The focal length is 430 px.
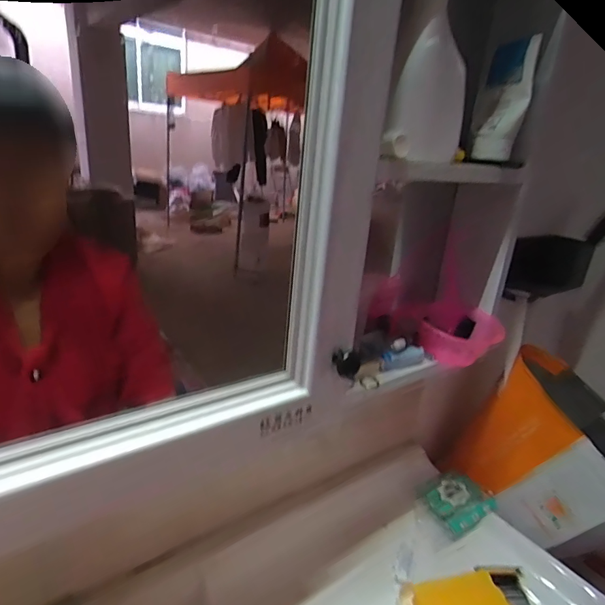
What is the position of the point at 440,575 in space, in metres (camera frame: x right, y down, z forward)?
(0.214, 0.425, 0.670)

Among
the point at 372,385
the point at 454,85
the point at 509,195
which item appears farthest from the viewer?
the point at 509,195

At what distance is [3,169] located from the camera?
21.93 inches

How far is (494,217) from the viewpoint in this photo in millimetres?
609

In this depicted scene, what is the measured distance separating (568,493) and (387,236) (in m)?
0.509

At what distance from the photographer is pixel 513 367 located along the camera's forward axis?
0.735m

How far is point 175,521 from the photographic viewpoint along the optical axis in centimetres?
63.8

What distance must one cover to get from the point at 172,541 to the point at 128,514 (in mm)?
76

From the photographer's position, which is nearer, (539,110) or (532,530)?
(539,110)

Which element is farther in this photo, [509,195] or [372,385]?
[509,195]

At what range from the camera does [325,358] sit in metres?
0.416

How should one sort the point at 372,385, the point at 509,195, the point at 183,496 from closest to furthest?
the point at 372,385 < the point at 509,195 < the point at 183,496

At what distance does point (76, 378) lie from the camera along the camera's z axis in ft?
2.146

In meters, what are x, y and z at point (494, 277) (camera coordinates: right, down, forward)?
(0.280, -0.036, 0.627)

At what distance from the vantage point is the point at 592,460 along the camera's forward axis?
0.646 m

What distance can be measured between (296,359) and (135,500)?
402mm

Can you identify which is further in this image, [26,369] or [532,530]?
[532,530]

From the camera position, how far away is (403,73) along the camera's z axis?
42.4 cm

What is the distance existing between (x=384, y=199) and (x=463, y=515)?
21.19 inches

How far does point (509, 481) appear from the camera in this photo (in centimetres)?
74.0

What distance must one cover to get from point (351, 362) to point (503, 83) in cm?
40.2

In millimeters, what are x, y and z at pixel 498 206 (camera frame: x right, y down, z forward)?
(274, -135, 600)

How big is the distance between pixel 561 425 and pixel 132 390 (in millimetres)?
688
